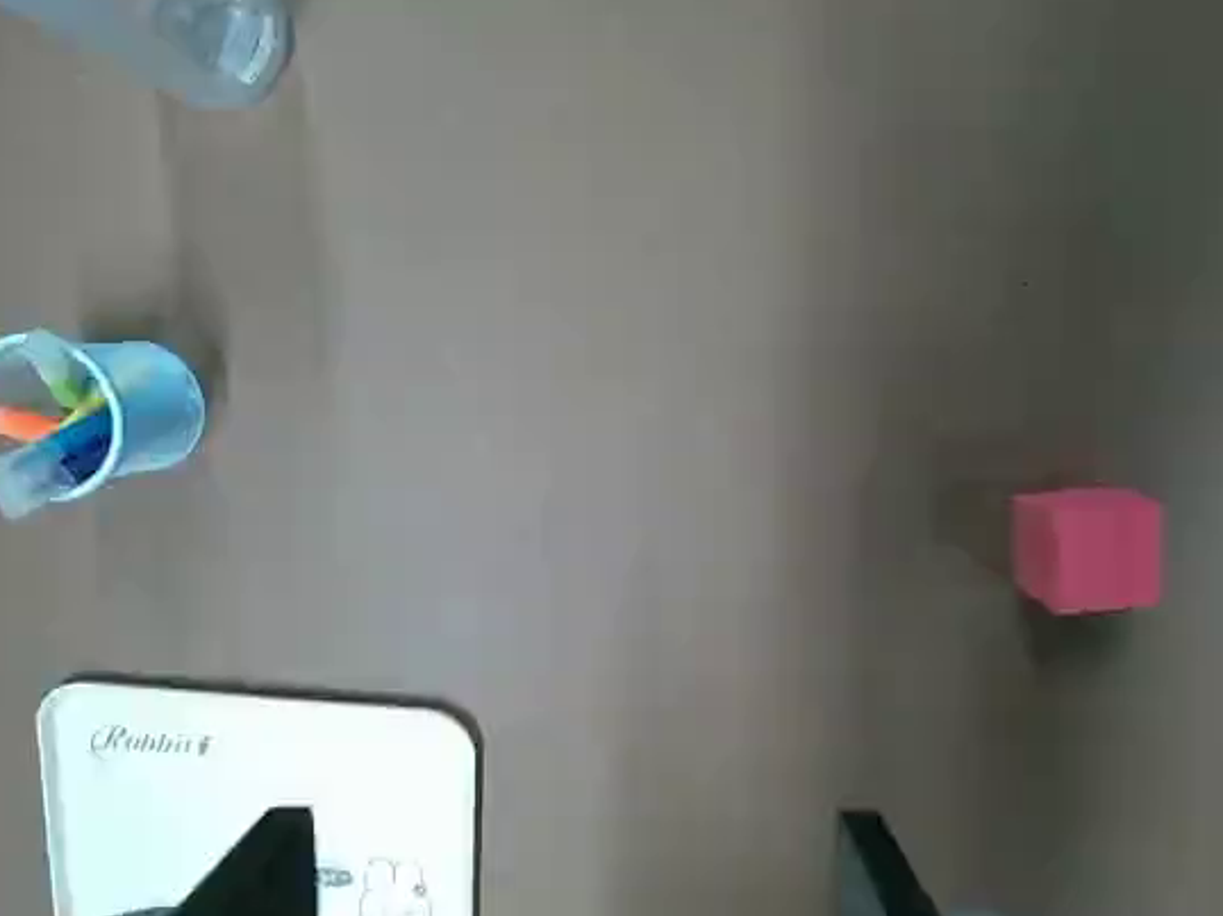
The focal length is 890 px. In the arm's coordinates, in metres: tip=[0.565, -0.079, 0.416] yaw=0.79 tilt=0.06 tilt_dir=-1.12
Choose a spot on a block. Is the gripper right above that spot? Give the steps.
Block: pixel (1085, 542)
Where the gripper would land: (638, 497)
Offset right in the picture ~ 0.256 m
Offset up in the picture ~ -0.018 m
Picture right, in the arm's axes = (cos(yaw), sin(yaw)) = (cos(0.79), sin(0.79)) = (0.704, 0.710)
Picture up, in the arm's axes = (-sin(yaw), cos(yaw)) = (-0.710, 0.704)
Move = offset right * picture right + offset up * picture up = 0.256 * (0.704, 0.710) + (-0.018) * (-0.710, 0.704) = (0.193, 0.169) m
Target = tip + move = (0.565, -0.079) + (0.193, 0.169) = (0.758, 0.090) m
Distance to move = sqrt(0.193**2 + 0.169**2) = 0.257 m
Lined up (within 0.02 m)? 0.257 >= 0.02, so no
